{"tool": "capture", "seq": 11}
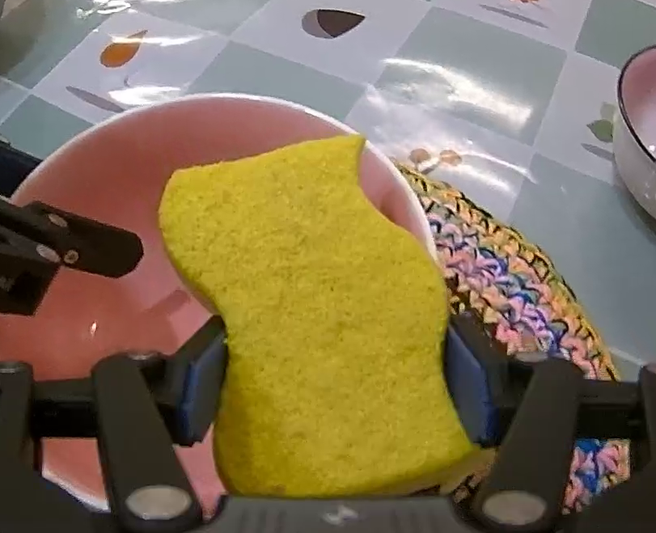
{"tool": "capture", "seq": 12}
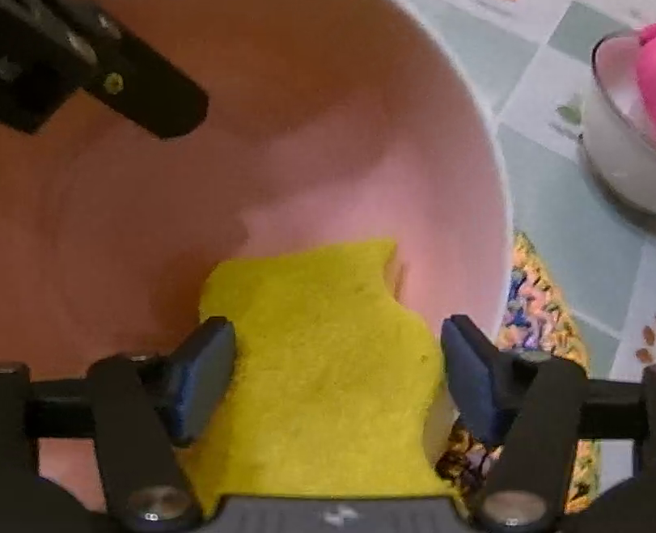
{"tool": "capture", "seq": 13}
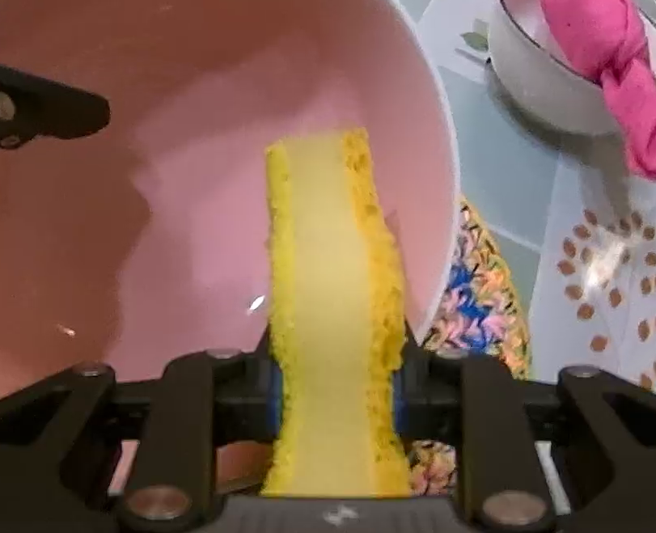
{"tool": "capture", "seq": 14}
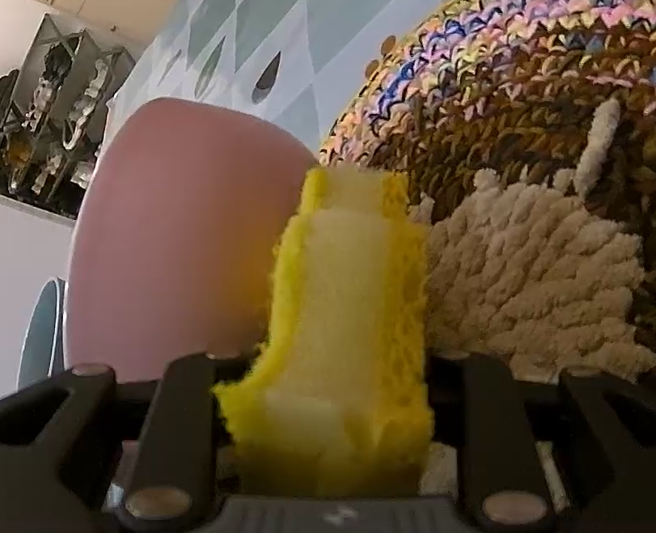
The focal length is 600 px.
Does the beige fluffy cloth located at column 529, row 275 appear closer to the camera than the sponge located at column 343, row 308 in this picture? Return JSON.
{"estimate": false}
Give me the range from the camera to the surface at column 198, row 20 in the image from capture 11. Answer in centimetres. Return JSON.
{"estimate_cm": 38.7}
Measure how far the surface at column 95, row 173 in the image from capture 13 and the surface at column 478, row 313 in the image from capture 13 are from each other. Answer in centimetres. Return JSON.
{"estimate_cm": 15.6}
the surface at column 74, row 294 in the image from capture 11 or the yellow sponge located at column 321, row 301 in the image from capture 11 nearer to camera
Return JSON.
{"estimate": "yellow sponge located at column 321, row 301 in the image from capture 11"}
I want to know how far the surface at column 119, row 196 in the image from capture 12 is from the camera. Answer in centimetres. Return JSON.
{"estimate_cm": 17.0}
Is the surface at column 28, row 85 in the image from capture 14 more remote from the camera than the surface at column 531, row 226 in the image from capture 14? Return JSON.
{"estimate": true}
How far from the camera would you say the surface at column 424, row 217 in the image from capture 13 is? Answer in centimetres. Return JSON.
{"estimate_cm": 15.4}
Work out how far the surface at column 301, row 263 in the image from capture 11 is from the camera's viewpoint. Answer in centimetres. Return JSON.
{"estimate_cm": 14.2}
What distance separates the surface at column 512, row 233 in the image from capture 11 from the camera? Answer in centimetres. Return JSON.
{"estimate_cm": 28.9}
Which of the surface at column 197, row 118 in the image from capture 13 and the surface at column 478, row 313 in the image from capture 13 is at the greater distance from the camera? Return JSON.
{"estimate": "surface at column 478, row 313 in the image from capture 13"}
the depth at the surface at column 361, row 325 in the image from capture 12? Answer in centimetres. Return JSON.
{"estimate_cm": 13.8}
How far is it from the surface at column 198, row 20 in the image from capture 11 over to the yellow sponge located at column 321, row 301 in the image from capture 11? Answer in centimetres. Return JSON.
{"estimate_cm": 31.8}
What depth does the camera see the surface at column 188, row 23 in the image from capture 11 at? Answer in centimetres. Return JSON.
{"estimate_cm": 38.6}
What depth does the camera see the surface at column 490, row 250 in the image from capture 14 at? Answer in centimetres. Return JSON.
{"estimate_cm": 21.1}
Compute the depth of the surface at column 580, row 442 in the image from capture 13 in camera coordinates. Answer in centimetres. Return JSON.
{"estimate_cm": 7.7}
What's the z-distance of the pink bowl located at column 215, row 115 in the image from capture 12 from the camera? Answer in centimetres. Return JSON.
{"estimate_cm": 17.3}
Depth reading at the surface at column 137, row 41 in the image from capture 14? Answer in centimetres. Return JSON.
{"estimate_cm": 265.3}
